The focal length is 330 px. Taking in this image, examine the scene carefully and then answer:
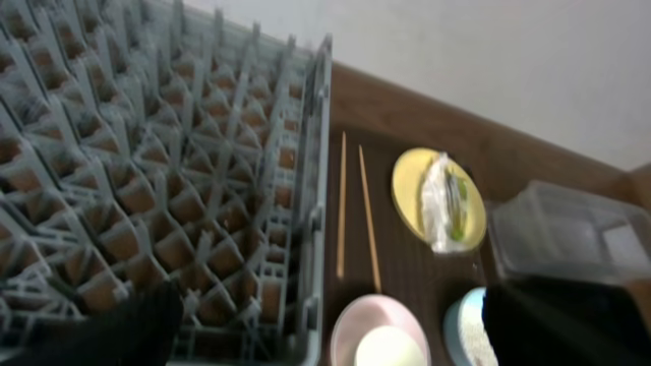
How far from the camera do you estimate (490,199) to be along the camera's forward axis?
0.62 m

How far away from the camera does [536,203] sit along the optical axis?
0.51 meters

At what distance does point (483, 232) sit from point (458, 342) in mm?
205

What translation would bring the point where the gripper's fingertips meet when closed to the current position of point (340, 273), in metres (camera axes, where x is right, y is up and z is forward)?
(0.017, -0.084, 0.336)

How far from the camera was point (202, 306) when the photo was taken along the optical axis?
34.7 centimetres

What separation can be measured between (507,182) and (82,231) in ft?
2.29

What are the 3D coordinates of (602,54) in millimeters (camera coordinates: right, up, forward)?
(504, 237, 600)

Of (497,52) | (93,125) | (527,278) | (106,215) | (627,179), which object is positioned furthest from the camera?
(627,179)

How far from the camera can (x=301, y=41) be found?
23.64 inches

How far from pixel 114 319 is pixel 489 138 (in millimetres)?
772

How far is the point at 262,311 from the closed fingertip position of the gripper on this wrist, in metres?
0.30

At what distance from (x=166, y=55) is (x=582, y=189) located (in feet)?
2.97

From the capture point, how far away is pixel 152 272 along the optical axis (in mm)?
343

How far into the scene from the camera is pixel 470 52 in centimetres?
60.6

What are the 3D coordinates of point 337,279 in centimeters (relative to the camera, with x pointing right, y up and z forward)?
(1.2, -12.3, 42.6)

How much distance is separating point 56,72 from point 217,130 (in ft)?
0.65

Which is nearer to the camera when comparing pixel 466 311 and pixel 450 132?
pixel 466 311

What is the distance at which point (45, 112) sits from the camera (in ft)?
1.21

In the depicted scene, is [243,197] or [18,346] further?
[243,197]

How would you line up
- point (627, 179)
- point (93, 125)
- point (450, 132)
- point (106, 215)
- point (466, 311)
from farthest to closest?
1. point (627, 179)
2. point (450, 132)
3. point (466, 311)
4. point (93, 125)
5. point (106, 215)

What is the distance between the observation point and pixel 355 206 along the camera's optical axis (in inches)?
19.31

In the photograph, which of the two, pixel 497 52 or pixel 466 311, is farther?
pixel 497 52

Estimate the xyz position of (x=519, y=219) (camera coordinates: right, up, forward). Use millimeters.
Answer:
(317, -59, 544)

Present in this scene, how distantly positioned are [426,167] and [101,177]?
1.555 feet

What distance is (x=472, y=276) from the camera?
517 millimetres

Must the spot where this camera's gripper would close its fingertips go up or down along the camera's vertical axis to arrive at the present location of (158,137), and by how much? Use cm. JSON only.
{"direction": "up", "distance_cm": 9.1}

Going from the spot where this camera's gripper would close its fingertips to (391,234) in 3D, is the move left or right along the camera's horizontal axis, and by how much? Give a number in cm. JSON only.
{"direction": "right", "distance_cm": 9.5}
